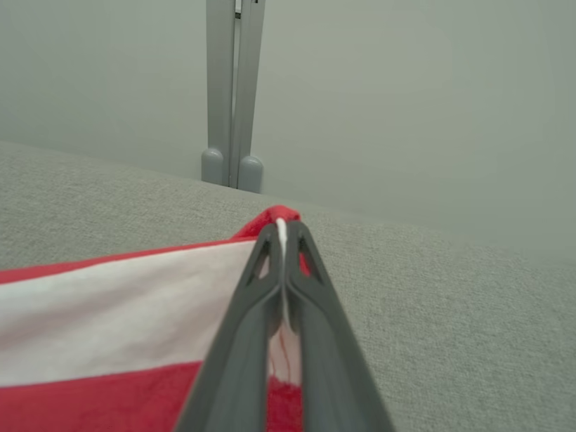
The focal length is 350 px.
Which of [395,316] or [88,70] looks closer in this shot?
[395,316]

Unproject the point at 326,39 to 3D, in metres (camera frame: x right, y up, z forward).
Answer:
(0.052, 0.237, 0.459)

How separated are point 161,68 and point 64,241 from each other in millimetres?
384

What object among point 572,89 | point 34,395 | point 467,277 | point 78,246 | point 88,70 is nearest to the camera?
point 34,395

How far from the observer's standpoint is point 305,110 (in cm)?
52.1

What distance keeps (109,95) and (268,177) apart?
0.297m

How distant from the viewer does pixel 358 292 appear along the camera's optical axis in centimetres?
22.8

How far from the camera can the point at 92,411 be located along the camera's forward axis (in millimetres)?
144

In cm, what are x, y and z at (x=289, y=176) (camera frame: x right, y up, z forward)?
(0.3, 6.8, 59.5)

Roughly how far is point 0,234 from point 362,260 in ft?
0.799

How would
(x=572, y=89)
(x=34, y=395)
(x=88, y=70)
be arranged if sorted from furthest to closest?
(x=88, y=70) > (x=572, y=89) > (x=34, y=395)

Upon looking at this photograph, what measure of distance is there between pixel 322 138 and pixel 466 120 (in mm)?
206

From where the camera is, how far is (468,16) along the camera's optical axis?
0.419 m

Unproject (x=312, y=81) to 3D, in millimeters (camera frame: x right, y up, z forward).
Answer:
(35, 193, 495)

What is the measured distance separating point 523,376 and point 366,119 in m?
0.393

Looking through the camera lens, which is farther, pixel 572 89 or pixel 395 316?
pixel 572 89

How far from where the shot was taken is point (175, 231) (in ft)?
0.805

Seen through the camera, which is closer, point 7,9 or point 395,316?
point 395,316

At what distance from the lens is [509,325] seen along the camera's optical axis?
0.751ft

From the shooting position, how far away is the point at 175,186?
294mm

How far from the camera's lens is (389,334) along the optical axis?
206 millimetres

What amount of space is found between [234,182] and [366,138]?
0.238 metres

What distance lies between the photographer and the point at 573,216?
0.555m
